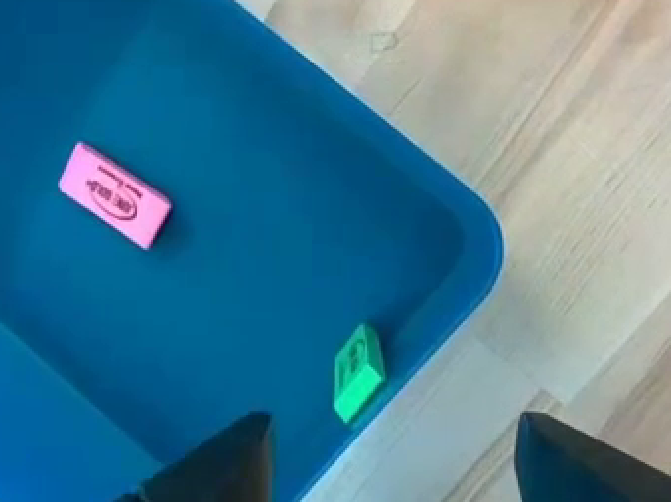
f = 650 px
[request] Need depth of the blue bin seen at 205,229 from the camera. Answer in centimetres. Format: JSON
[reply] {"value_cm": 26.1}
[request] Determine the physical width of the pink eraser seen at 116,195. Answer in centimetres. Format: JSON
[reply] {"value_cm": 2.1}
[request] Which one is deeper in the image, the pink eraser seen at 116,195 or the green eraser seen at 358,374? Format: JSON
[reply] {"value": "pink eraser"}
